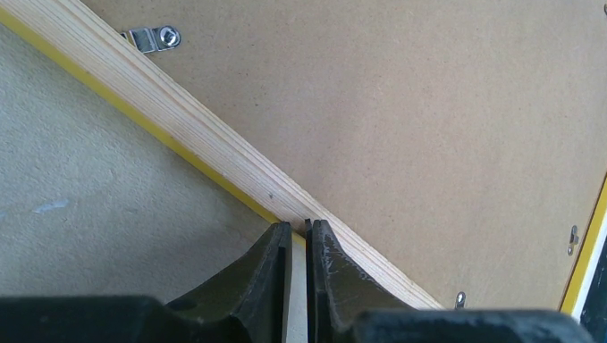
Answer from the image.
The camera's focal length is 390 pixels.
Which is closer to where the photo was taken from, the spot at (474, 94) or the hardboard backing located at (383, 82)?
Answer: the hardboard backing located at (383, 82)
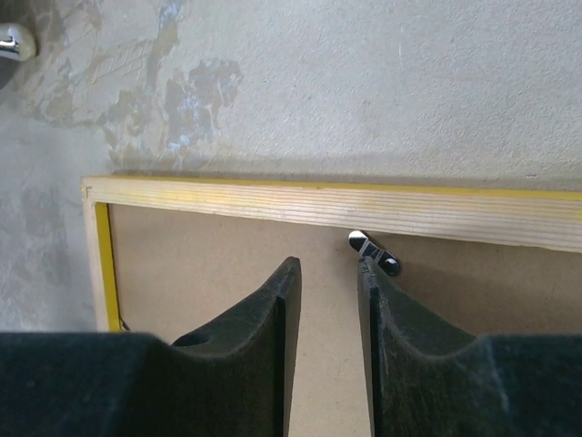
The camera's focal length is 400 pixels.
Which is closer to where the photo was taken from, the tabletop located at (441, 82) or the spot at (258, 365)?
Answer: the spot at (258, 365)
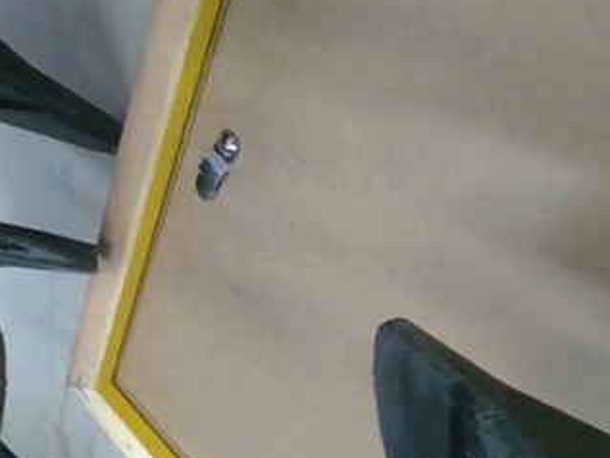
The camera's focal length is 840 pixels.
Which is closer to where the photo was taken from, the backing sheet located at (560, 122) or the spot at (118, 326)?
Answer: the backing sheet located at (560, 122)
